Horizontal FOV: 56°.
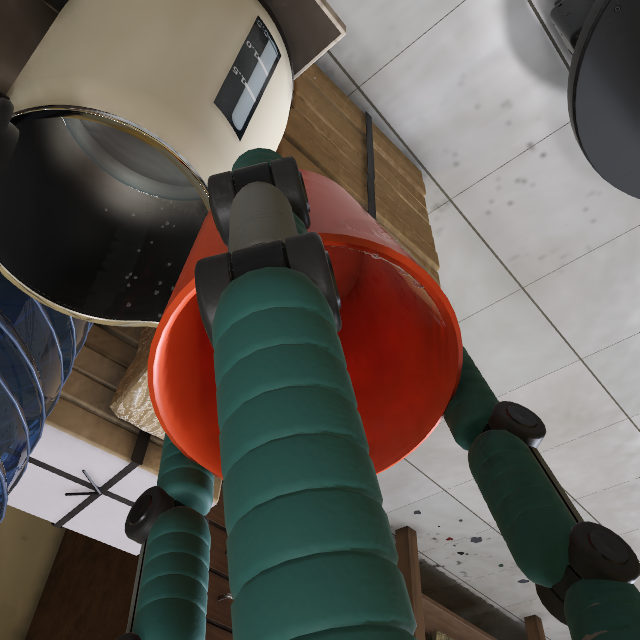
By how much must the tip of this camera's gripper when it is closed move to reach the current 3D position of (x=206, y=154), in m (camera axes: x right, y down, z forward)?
(-0.047, -0.082, 0.097)

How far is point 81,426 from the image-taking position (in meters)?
0.735

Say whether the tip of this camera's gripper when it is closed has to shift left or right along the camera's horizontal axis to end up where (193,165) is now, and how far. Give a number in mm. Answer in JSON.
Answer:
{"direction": "left", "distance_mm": 50}

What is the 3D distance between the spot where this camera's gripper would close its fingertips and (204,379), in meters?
0.038

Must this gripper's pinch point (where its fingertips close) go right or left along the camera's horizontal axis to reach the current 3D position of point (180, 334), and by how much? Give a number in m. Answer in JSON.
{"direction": "left", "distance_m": 0.037}

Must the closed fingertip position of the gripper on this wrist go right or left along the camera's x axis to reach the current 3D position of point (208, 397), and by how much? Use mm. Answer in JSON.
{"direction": "left", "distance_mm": 30}

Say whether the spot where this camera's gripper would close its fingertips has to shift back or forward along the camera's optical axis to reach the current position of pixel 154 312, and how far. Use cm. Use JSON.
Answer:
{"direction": "forward", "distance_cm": 15.0}

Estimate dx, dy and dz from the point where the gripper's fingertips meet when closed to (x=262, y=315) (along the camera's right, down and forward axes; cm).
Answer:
(-0.2, -0.8, -10.6)

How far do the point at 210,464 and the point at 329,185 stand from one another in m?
0.097

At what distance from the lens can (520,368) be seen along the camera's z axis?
1562 millimetres

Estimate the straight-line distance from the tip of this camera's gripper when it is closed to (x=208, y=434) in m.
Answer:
0.039

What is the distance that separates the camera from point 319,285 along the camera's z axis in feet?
0.260

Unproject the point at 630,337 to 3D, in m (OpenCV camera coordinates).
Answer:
(0.754, 0.043, 1.474)

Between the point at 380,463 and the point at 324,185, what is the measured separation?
90 millimetres

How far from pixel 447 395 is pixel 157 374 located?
3.11 inches

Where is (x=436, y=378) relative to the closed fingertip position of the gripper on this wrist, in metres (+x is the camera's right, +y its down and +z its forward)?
(0.038, 0.009, -0.001)

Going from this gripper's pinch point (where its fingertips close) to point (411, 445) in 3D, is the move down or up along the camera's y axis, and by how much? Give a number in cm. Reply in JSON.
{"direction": "down", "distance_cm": 2.9}

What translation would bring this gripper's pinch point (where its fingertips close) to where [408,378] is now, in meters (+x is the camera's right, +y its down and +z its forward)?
(0.032, 0.011, 0.014)

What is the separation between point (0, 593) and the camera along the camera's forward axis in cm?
159.8

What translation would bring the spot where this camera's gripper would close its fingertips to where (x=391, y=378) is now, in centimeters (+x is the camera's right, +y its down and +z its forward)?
(2.8, 1.2, 2.2)
